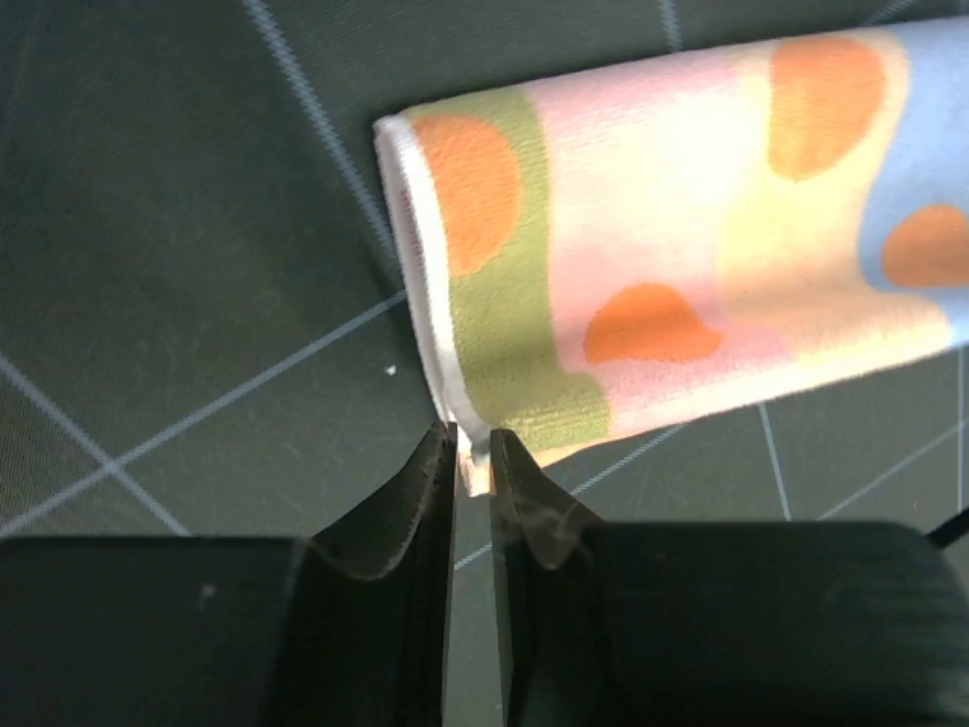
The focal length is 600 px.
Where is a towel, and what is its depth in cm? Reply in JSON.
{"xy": [651, 243], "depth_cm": 18.1}
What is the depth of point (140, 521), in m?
0.184
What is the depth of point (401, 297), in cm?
18.2
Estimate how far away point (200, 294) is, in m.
0.163
